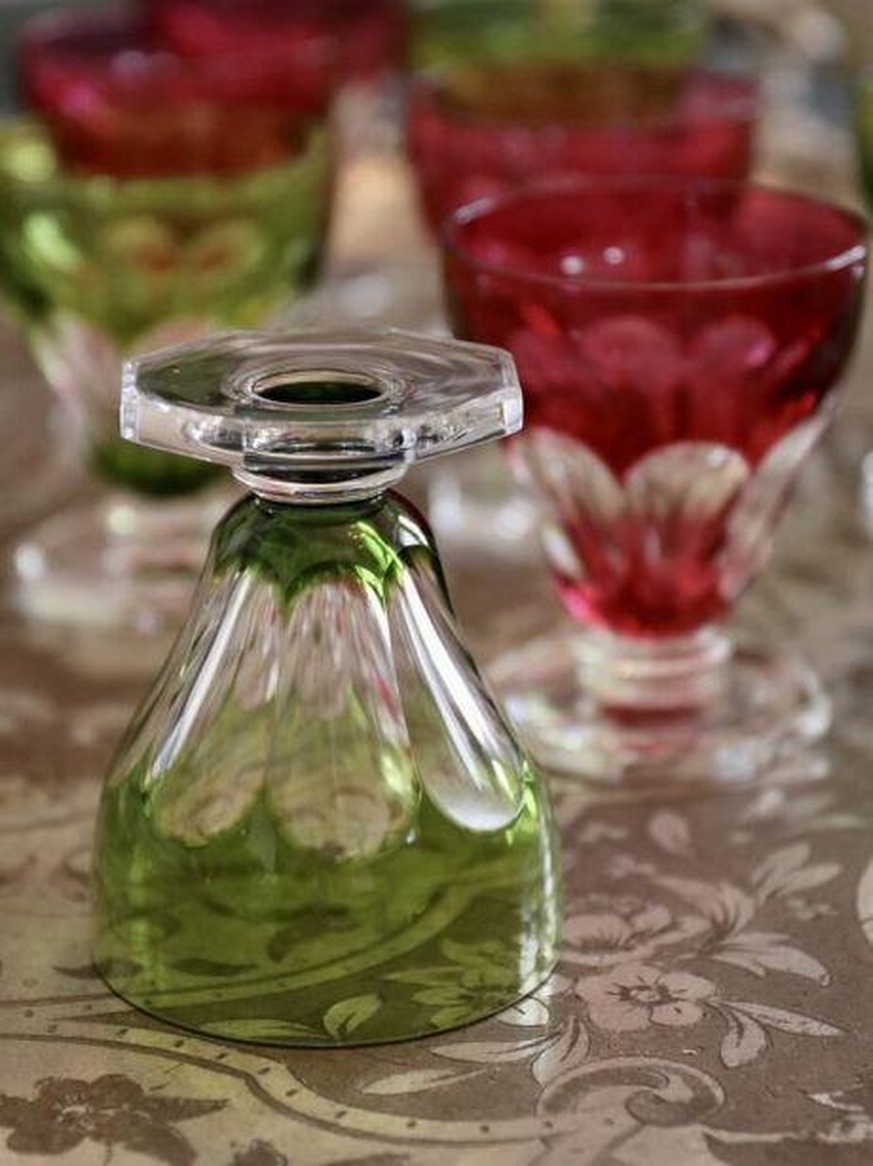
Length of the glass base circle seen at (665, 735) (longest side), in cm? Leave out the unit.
6
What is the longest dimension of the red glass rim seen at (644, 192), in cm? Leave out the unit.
8
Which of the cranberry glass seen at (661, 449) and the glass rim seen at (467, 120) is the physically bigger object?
cranberry glass
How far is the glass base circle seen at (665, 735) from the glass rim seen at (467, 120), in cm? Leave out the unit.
19
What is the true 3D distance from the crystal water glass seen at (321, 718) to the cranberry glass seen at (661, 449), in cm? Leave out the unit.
10
